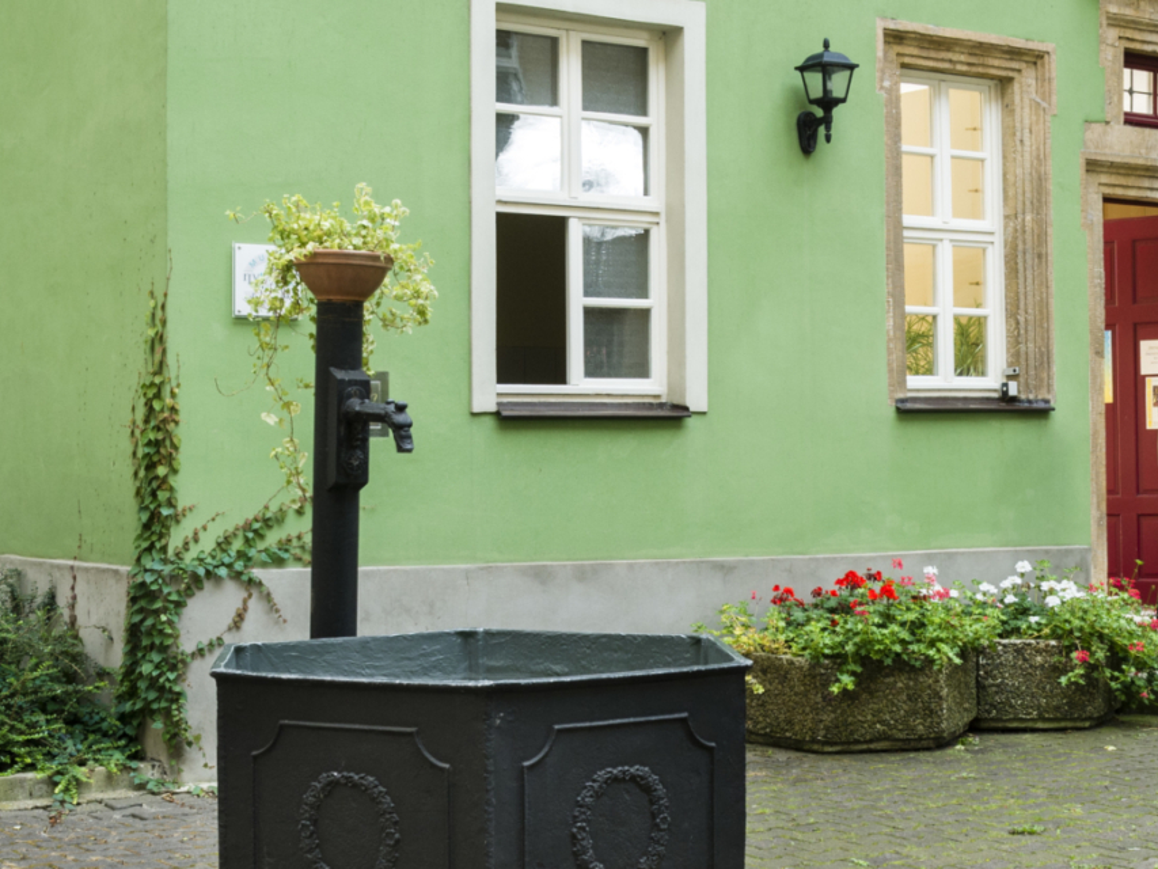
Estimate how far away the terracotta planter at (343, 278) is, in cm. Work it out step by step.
Edge pixels: (293, 263), (393, 263)
Physical size ~ 23.9 cm
Size in the image = 393 - 293 = 100 px
Focal length ~ 2040 px
Distance = focal length * physical size / size in the image = 2040 * 23.9 / 100 = 487.6 cm
